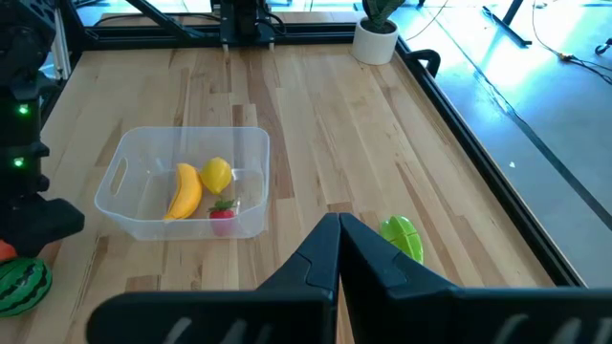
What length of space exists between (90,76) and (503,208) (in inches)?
30.92

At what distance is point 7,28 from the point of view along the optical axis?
0.254 meters

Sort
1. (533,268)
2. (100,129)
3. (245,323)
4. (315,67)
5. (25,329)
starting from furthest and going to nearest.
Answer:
(315,67) → (100,129) → (533,268) → (25,329) → (245,323)

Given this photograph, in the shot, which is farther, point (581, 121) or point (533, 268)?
point (581, 121)

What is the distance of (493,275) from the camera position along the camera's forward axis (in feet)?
1.358

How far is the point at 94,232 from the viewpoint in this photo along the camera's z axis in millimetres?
402

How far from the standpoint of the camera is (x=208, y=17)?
77.7 centimetres

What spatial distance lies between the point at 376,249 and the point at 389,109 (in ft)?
1.918

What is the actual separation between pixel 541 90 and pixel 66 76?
9.495 feet

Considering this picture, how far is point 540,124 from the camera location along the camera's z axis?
82.48 inches

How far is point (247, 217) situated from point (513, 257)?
373mm

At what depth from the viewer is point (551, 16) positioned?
303.4cm

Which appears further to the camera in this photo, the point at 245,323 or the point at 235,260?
the point at 235,260

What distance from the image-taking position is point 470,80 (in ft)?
7.745

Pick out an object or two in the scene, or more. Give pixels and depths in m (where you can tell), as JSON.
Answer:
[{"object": "small red fruit", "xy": [223, 219]}, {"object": "yellow lemon", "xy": [217, 176], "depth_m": 0.439}, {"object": "yellow banana", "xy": [185, 191], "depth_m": 0.423}]

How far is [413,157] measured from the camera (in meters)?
0.542

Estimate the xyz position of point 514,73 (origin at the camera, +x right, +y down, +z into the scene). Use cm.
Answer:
(165.0, -80.8, 247.6)

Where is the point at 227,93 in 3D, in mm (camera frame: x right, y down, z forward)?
(-162, -158, 609)
